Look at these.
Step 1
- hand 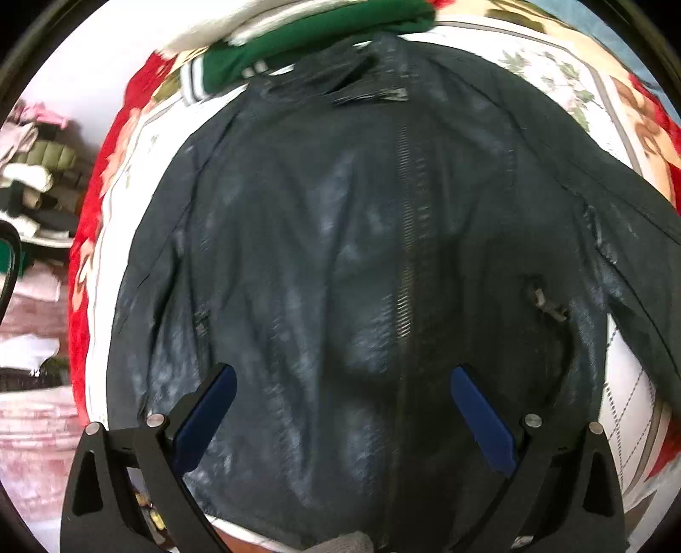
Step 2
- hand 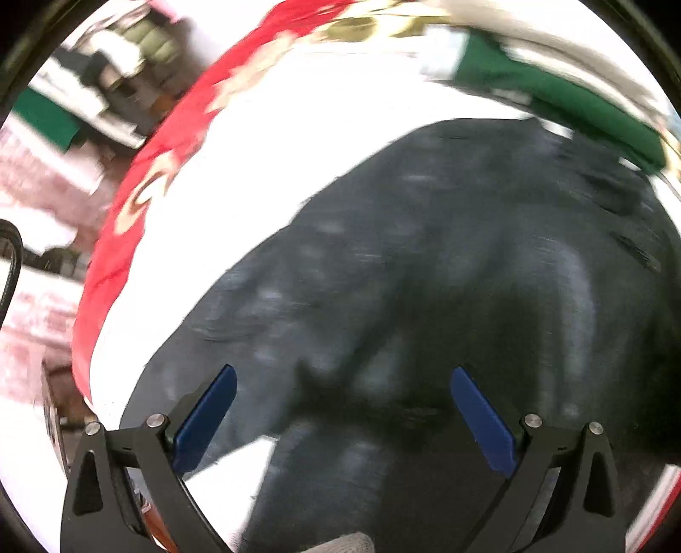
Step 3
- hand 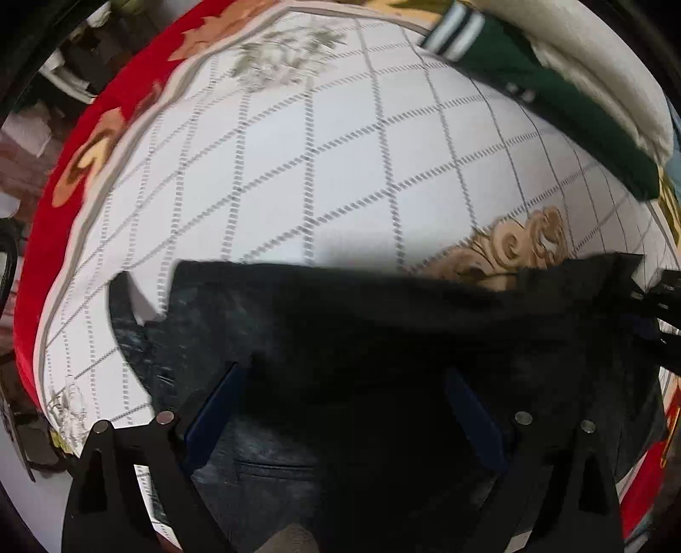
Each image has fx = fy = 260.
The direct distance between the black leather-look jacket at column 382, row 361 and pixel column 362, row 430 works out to 3.5 centimeters.
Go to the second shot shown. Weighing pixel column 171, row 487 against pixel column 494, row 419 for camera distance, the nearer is pixel column 171, row 487.
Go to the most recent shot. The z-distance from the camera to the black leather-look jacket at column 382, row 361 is 11.6 centimeters.
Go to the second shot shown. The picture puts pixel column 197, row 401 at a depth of 8.2 centimeters.
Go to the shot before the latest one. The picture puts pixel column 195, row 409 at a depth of 7.7 centimeters.
